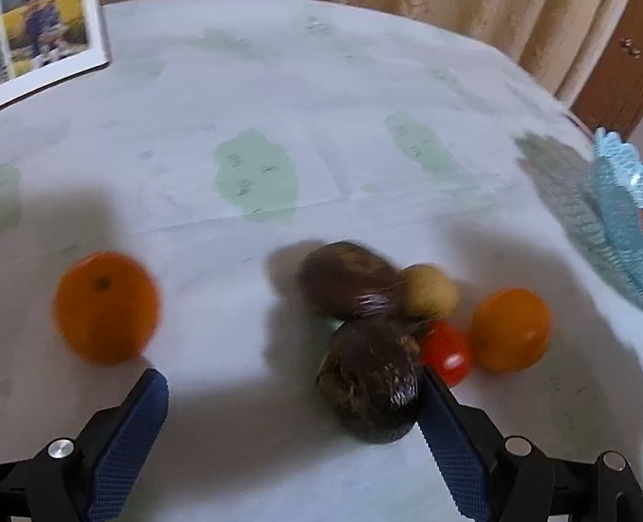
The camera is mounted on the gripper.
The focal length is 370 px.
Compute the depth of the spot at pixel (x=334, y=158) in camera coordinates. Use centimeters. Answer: 21.2 centimeters
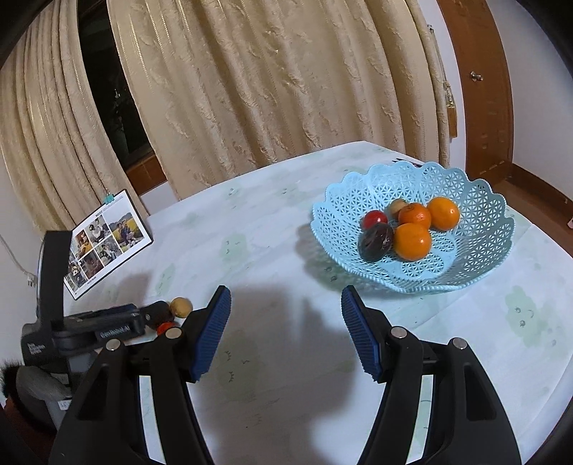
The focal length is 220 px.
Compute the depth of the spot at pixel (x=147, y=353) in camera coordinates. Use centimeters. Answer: 6.4 centimeters
